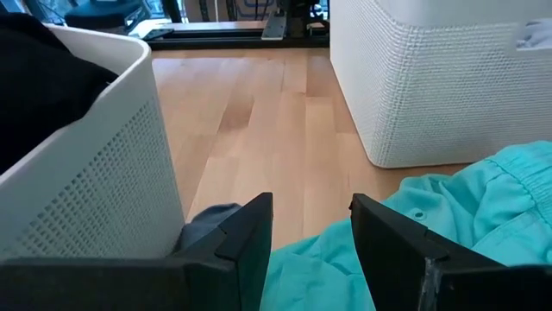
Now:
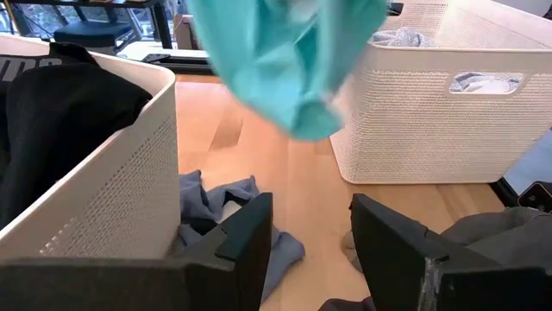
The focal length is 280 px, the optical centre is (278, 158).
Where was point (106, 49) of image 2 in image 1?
[116, 30]
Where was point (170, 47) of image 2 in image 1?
[180, 22]
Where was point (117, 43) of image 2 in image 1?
[128, 23]
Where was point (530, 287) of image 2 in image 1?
on the gripper
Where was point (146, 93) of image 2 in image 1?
[108, 74]
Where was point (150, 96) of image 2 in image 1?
[114, 77]
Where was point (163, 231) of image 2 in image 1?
[161, 236]
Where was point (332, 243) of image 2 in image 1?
hidden
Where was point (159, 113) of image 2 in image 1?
[130, 99]
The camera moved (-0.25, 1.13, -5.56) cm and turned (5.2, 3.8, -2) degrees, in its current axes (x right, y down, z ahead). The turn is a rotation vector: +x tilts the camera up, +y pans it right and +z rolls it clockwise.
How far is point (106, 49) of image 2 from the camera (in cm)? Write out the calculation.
Match in image 1: (116, 30)
Lens distortion: small
Without the rotation = (116, 30) rotated by (-5.2, -3.8, 2) degrees = (101, 49)
Disparity in x = 101 − 106 = -5 px, too small to triangulate
Depth ≈ 250.1 cm
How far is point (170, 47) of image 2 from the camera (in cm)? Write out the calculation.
Match in image 1: (180, 22)
Lens distortion: small
Without the rotation = (180, 22) rotated by (-5.2, -3.8, 2) degrees = (167, 46)
Disparity in x = 167 − 170 = -3 px, too small to triangulate
Depth ≈ 239.1 cm
